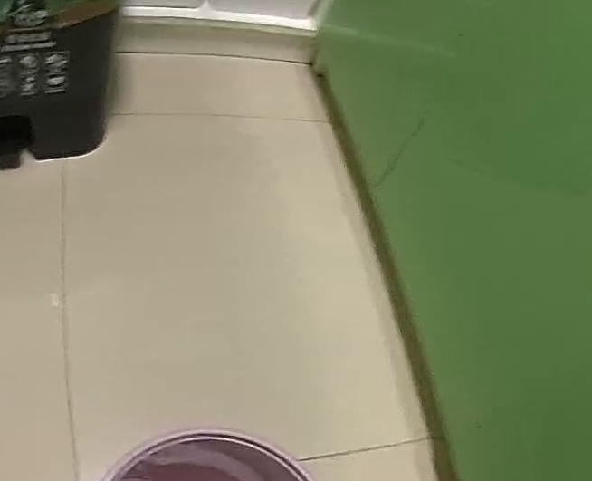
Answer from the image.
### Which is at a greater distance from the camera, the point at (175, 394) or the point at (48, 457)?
the point at (175, 394)

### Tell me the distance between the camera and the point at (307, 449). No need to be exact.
65 centimetres

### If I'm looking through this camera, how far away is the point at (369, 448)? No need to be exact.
67 centimetres

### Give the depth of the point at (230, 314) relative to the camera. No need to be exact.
73 centimetres

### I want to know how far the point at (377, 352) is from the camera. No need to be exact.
76 centimetres

